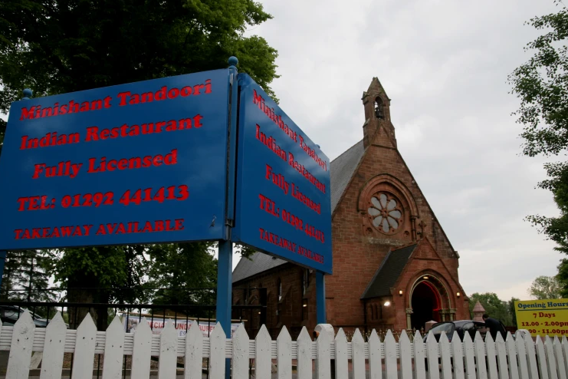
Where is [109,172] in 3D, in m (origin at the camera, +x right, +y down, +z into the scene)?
(-1.93, -0.19, 4.73)

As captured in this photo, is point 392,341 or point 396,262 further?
point 396,262

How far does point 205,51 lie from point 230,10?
5.82 ft

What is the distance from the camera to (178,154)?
4.62 meters

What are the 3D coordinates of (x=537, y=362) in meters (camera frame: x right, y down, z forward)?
(3.65, 2.49, 6.14)

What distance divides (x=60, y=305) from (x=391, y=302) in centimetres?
1878

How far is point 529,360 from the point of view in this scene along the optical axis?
563 centimetres

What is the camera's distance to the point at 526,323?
65.4ft

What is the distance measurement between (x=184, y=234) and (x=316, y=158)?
326 centimetres

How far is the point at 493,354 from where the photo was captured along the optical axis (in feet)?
17.2

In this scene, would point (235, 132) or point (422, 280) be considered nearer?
point (235, 132)

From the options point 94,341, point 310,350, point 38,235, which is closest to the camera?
point 94,341

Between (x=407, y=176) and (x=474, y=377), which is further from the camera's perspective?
(x=407, y=176)

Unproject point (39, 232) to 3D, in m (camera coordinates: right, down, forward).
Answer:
(-2.71, 0.47, 4.74)

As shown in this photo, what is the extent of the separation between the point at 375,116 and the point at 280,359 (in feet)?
92.0

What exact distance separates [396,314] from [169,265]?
1712 cm

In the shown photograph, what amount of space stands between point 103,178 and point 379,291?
20.4 metres

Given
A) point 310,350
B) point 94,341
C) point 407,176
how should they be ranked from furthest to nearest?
point 407,176 → point 310,350 → point 94,341

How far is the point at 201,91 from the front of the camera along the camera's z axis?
4797 mm

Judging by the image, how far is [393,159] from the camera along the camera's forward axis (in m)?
28.6

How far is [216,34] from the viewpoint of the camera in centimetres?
1592

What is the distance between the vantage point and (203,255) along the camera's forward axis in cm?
2035

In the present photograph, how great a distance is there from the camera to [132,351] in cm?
335
